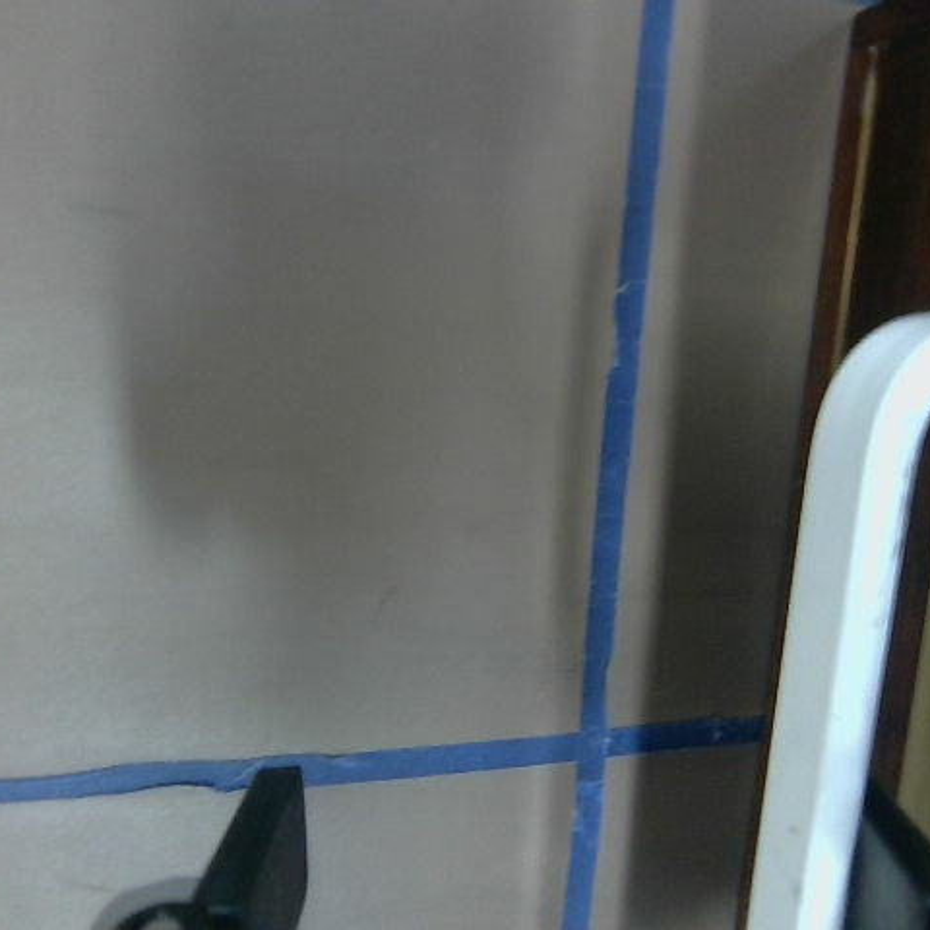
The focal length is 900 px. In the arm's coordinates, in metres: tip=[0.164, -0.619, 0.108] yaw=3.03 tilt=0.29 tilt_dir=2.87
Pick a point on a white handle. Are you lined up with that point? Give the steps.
White handle: pixel (894, 378)
Spot straight below the gripper: (413, 602)
Gap right in the picture ≈ 0.056 m
Gap up in the picture ≈ 0.072 m
Picture right, in the arm's axes = (cos(yaw), sin(yaw)) = (cos(3.03), sin(3.03)) = (-0.994, 0.111)
Picture up, in the arm's axes = (-sin(yaw), cos(yaw)) = (-0.111, -0.994)
Move = gap right · picture right + gap up · picture up = 0.056 · (-0.994, 0.111) + 0.072 · (-0.111, -0.994) = (-0.064, -0.065) m
New position = tip + move = (0.164, -0.619) + (-0.064, -0.065) = (0.100, -0.684) m
Distance to move = √((-0.064)² + (-0.065)²) = 0.091 m
Lined up (within 0.02 m)? 0.091 ≥ 0.02, so no
